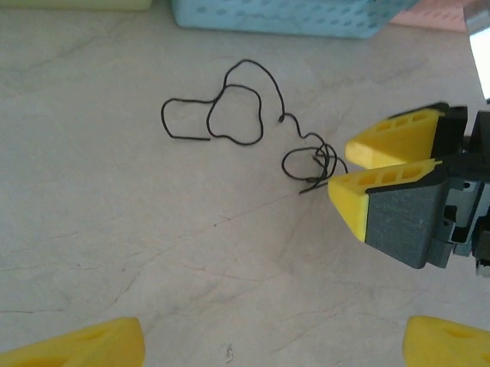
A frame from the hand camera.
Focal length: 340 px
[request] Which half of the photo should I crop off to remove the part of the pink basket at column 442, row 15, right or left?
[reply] Right
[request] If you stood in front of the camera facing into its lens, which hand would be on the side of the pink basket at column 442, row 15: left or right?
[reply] Left
